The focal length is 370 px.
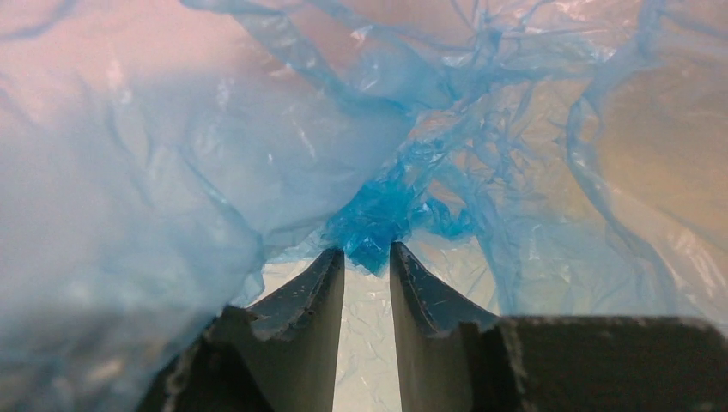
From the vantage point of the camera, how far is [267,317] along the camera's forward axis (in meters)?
0.08

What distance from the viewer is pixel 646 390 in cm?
3.0

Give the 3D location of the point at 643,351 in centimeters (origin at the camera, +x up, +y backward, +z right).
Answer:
(-1.3, -3.2, 2.4)

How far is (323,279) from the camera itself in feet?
0.34

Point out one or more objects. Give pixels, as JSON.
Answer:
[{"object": "blue film", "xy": [379, 225]}]

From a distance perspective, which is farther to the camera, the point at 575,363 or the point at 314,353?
the point at 314,353

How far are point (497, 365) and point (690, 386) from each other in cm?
1.5

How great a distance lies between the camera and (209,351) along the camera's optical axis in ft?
0.10

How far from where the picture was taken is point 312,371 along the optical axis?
5.7cm

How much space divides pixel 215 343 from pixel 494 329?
26 mm

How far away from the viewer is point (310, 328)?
67 millimetres

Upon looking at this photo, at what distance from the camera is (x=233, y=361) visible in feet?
0.11

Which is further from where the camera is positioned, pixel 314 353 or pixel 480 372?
pixel 314 353

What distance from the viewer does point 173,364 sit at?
31 mm

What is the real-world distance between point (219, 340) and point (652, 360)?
1.49 inches

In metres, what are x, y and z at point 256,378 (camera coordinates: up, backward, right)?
(-0.019, -0.040, -0.012)
